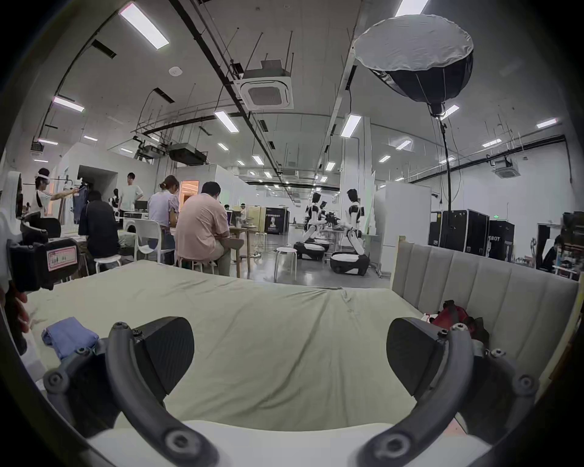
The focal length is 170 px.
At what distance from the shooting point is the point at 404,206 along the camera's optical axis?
2.656 meters

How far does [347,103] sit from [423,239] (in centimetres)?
433.9

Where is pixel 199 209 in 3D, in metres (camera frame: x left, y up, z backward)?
(0.820, 0.222, -1.396)

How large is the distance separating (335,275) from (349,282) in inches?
14.38

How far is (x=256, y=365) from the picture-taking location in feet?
1.278

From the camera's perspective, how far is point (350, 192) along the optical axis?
9.614 ft

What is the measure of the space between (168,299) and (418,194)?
360.6 cm

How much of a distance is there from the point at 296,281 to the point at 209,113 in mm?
5106

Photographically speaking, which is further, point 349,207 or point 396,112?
point 396,112

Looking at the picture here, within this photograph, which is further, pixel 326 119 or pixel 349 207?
pixel 326 119

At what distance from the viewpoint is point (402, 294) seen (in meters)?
0.872

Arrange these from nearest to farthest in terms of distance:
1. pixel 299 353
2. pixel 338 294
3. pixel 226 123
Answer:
pixel 299 353, pixel 338 294, pixel 226 123

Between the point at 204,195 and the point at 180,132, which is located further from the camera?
the point at 180,132

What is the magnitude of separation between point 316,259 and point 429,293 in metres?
3.143

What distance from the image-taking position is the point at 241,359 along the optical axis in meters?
0.404

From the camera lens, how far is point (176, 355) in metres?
0.063

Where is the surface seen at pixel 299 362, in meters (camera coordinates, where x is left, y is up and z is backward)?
(-0.022, -0.377, -0.418)

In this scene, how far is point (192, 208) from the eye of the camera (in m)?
1.383

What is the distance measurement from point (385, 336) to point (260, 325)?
48.7cm

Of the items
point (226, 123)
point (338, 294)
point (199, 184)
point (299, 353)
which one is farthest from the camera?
point (199, 184)

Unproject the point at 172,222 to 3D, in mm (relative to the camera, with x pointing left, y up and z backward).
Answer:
(1294, 121, -1583)

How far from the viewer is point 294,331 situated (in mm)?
577

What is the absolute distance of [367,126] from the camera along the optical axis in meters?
4.961
